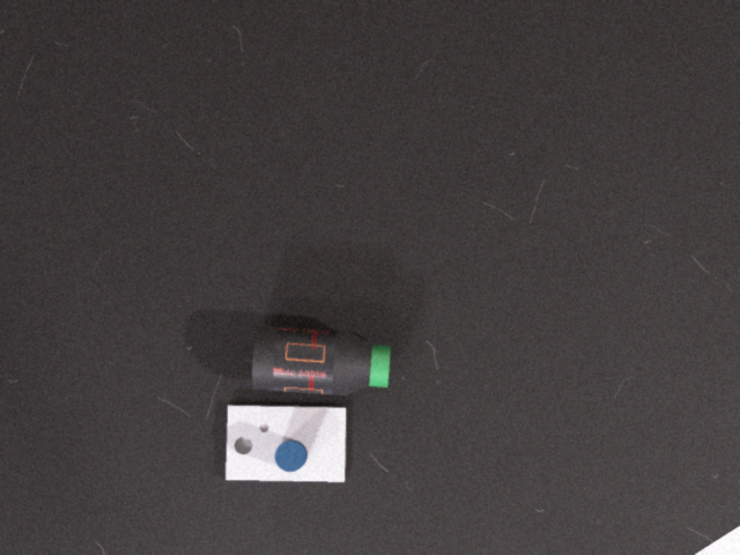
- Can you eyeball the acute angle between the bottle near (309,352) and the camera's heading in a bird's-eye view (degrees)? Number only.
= 90
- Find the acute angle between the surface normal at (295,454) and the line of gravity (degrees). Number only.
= 0
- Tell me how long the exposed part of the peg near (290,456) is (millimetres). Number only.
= 33
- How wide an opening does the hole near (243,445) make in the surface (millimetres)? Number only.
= 13
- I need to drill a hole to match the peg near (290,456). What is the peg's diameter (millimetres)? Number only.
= 22
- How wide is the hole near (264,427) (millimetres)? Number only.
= 7
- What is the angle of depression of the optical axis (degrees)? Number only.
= 83
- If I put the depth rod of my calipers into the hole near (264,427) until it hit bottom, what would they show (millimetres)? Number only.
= 3
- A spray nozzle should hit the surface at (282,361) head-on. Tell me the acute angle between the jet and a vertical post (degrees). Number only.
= 7
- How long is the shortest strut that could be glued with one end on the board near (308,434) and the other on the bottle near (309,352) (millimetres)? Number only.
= 12
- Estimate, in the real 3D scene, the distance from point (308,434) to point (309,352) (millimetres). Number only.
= 69
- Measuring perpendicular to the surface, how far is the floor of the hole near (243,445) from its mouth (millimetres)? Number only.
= 8
